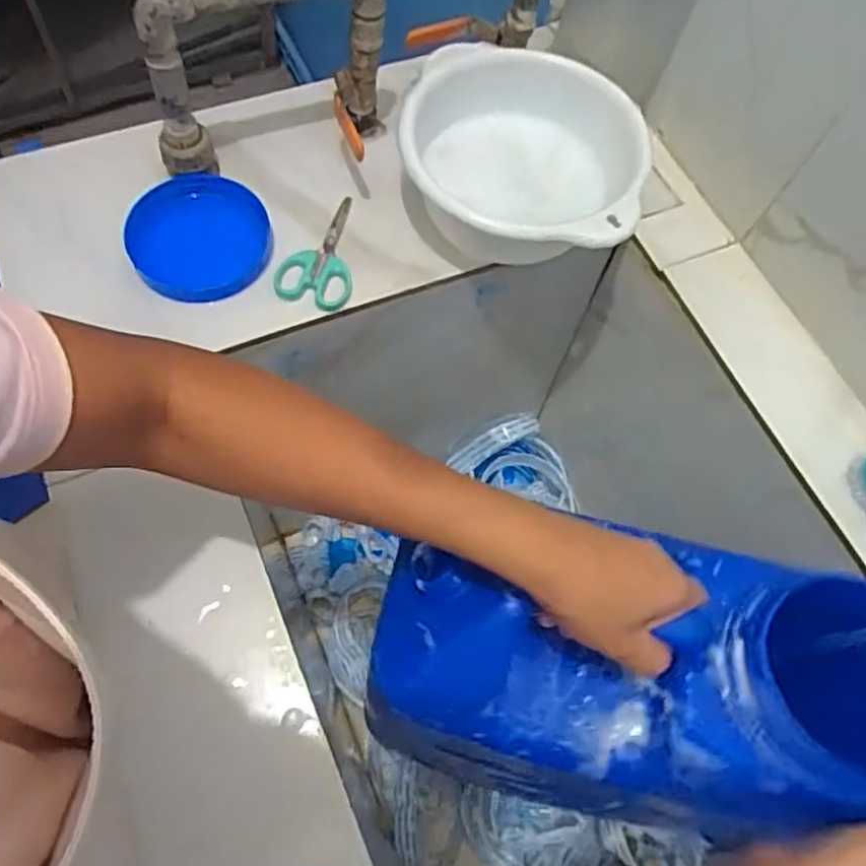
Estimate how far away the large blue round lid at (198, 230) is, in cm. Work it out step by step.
Edge pixels: (123, 238), (273, 238)
Actual span: about 12.8 cm
Apparent span = 273 - 123 = 150 px
Focal length: about 690 px
Depth = focal length * actual span / apparent span = 690 * 12.8 / 150 = 58.9 cm
